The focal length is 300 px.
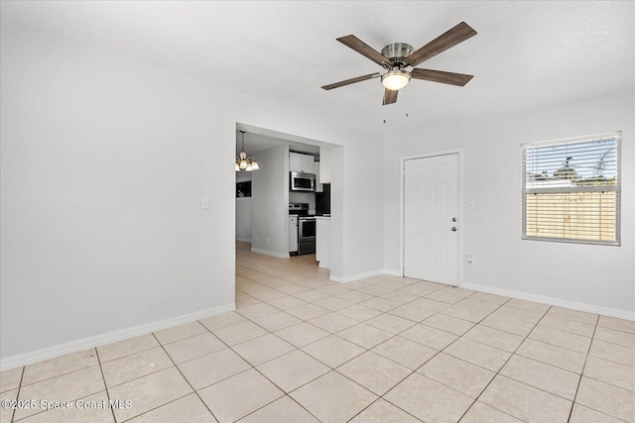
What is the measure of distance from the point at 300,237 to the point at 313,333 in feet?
13.9

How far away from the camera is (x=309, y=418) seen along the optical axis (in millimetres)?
1632

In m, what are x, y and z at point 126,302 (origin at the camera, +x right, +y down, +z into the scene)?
(-1.64, 0.78, 2.58)

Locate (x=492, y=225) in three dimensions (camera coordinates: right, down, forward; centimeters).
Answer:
(235, 19, 402)

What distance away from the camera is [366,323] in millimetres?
2945

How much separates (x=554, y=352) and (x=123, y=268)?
3586mm

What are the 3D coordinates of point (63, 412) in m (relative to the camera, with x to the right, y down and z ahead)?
(-1.42, 1.12, 1.67)

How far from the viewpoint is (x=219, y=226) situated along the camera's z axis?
10.3 feet

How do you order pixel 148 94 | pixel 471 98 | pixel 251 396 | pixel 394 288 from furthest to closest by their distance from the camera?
pixel 394 288, pixel 471 98, pixel 148 94, pixel 251 396

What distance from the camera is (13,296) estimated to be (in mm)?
2115

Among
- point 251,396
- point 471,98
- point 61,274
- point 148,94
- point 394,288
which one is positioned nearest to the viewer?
point 251,396

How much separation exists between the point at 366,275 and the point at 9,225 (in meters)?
4.13

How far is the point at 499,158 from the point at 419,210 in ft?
4.29

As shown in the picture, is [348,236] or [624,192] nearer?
[624,192]

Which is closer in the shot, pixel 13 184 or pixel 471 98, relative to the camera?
pixel 13 184

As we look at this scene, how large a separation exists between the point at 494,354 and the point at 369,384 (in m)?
1.13

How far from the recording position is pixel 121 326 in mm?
2561

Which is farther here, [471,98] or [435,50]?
[471,98]

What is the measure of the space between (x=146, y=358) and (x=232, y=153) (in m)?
2.04

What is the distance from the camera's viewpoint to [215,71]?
2.78m

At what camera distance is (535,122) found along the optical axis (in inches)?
145

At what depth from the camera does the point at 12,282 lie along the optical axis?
2.11 meters

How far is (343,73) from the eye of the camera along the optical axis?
109 inches
